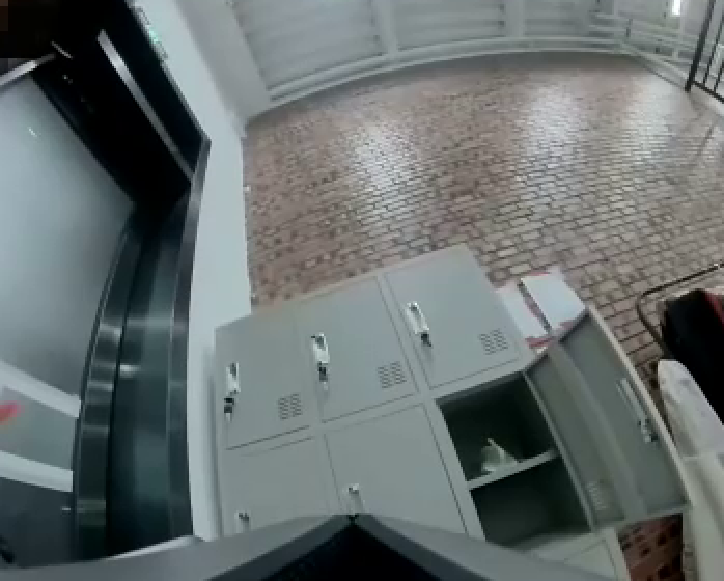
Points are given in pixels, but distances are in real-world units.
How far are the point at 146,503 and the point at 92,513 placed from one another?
15.3cm

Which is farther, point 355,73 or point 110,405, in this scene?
point 355,73

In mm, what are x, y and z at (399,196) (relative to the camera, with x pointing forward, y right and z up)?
(1936, 226, 579)

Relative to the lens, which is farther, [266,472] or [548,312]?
[548,312]

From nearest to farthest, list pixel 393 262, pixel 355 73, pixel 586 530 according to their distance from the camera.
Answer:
pixel 586 530 < pixel 393 262 < pixel 355 73

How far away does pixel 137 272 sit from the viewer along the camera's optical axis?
3.389 feet

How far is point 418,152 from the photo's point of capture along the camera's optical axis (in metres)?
2.211

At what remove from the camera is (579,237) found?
1.462 metres

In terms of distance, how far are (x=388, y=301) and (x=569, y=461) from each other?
635 millimetres

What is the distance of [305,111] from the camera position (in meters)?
3.245

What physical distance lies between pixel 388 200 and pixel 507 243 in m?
0.748

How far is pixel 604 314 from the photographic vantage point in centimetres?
117.7

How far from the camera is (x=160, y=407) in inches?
25.88

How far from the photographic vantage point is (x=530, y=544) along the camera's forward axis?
0.574 metres

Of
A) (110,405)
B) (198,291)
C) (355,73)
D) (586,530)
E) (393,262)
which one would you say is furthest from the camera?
(355,73)

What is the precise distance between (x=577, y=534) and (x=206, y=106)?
10.801 feet

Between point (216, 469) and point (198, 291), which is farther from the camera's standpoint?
point (198, 291)

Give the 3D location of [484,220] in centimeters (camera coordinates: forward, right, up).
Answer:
(165.7, 64.9, 38.6)

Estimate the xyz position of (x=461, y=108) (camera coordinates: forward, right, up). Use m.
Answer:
(2.542, 0.830, 1.561)

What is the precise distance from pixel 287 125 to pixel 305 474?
331.0 cm

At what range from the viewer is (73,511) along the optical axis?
42.3cm

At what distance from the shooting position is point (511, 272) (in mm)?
1411

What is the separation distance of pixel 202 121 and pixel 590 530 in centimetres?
291.5
